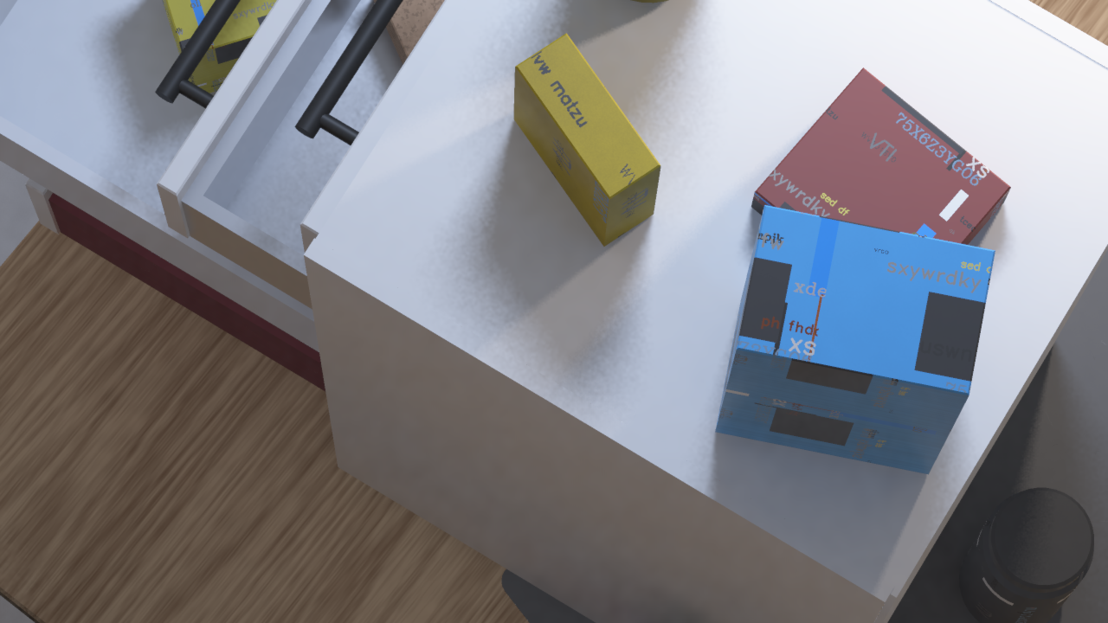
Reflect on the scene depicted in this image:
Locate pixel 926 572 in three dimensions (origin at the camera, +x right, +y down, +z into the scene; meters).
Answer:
(0.216, 0.151, 2.488)

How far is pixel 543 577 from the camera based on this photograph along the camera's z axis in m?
2.44

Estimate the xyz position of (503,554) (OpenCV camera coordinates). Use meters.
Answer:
(-0.029, 0.138, 2.445)

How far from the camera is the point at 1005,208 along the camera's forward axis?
2022mm

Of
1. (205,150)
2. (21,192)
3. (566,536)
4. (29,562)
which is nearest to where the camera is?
(205,150)

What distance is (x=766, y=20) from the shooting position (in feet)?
6.70

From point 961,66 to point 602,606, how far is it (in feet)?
1.64

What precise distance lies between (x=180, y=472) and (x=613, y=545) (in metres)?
0.36

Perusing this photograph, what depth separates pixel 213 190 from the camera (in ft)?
7.10

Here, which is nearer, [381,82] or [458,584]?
[381,82]

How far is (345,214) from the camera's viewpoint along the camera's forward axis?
2.02 meters

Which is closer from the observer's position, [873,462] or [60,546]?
[873,462]

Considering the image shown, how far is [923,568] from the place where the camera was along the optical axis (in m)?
2.49

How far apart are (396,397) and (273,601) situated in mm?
316

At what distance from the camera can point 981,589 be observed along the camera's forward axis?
7.913 ft

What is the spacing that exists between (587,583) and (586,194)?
1.484 ft

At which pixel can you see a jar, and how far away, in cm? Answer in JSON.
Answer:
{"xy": [1027, 558], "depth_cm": 234.3}

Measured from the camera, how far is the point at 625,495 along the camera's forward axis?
2093 millimetres
